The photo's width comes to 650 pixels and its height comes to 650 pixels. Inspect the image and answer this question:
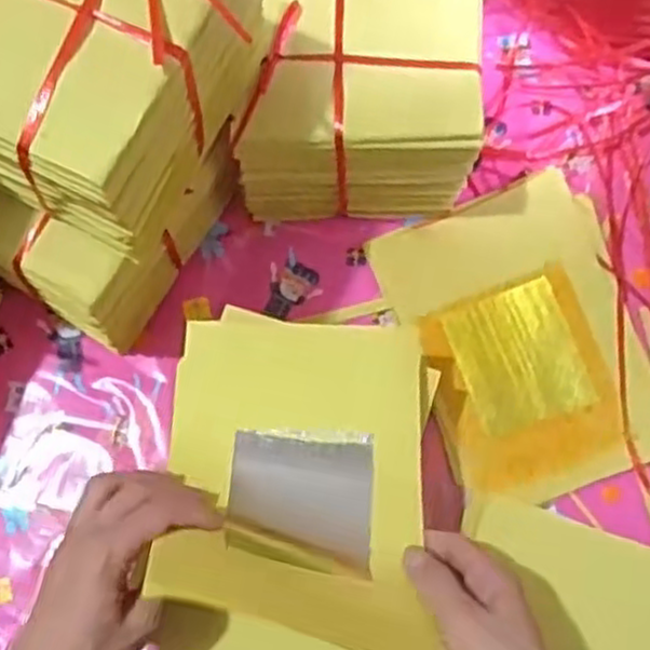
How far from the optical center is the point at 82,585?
409 millimetres

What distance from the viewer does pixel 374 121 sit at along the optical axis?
521 mm

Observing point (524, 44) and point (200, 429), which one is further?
point (524, 44)

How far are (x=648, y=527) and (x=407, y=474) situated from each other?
21.4 centimetres

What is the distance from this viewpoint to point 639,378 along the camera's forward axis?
24.26 inches

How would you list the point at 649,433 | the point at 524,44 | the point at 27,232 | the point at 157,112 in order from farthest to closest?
the point at 524,44, the point at 649,433, the point at 27,232, the point at 157,112

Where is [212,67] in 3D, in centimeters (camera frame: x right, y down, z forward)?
(-6.2, -14.2, 44.6)

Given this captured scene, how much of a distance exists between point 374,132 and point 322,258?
144mm

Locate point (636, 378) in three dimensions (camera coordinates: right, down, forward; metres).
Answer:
(0.235, 0.041, 0.615)

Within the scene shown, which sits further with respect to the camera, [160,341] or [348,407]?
[160,341]

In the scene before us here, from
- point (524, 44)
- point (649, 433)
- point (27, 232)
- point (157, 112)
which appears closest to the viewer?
point (157, 112)

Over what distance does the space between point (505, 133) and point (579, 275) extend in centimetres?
13.4

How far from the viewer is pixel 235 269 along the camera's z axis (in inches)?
25.10

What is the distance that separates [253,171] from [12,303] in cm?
22.7

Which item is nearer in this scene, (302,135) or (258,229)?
(302,135)

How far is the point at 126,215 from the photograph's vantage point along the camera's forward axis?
0.426 meters

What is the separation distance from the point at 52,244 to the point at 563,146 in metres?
0.410

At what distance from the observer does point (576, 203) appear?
0.627 metres

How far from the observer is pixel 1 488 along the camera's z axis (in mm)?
595

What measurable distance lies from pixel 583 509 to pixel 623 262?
0.643 feet

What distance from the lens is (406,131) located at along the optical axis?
52.1 centimetres

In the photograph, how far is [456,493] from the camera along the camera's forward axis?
0.595 m

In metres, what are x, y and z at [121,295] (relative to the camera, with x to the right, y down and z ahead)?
(-0.137, -0.020, 0.535)
